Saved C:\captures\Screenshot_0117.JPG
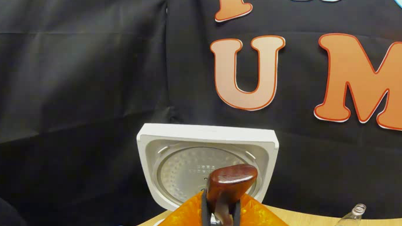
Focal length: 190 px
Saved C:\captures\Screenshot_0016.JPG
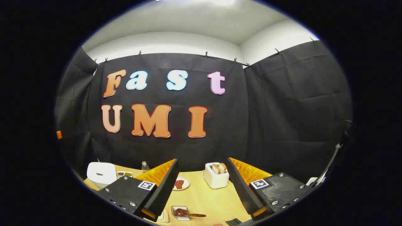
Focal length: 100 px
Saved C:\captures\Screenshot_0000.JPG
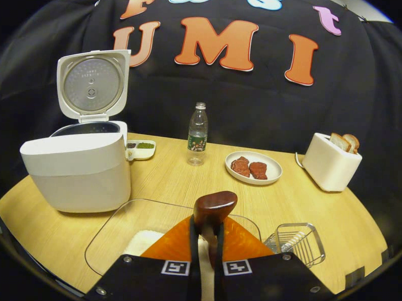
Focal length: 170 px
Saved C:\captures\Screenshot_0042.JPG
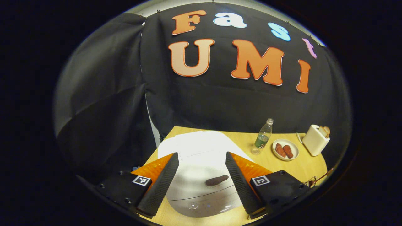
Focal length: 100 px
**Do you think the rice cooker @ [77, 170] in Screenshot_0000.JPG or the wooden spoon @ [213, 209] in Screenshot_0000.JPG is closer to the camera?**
The wooden spoon.

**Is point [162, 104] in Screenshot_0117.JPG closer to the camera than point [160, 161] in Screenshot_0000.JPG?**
No.

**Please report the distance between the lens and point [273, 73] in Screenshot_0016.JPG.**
0.729 meters.

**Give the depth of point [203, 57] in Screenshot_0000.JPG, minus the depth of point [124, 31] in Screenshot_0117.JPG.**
-0.093 meters.

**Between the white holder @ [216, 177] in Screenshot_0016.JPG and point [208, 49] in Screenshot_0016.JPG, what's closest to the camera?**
The white holder @ [216, 177] in Screenshot_0016.JPG.

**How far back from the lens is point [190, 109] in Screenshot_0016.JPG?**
0.866 meters.

